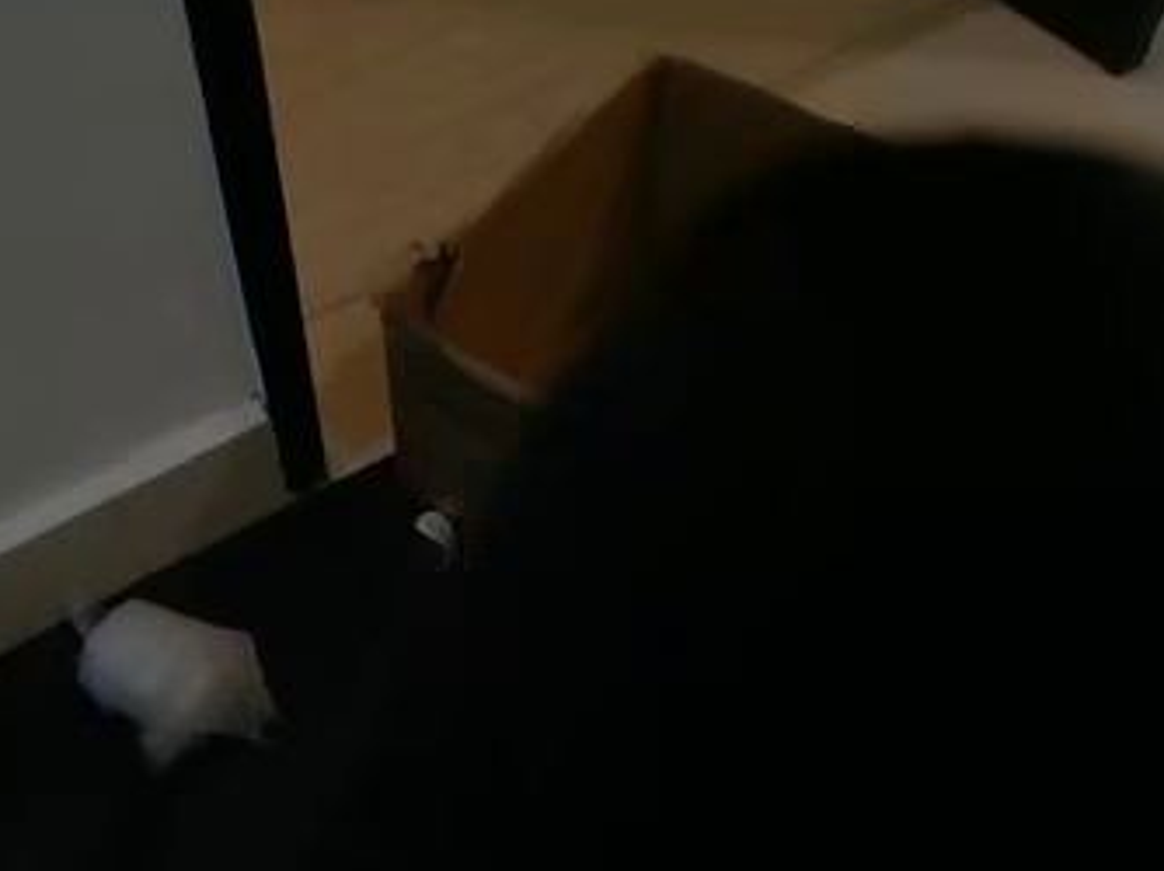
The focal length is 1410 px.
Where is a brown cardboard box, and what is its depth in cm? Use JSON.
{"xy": [527, 287], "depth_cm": 91.5}
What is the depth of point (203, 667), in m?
0.78
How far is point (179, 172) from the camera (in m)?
0.69
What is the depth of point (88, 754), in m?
0.81
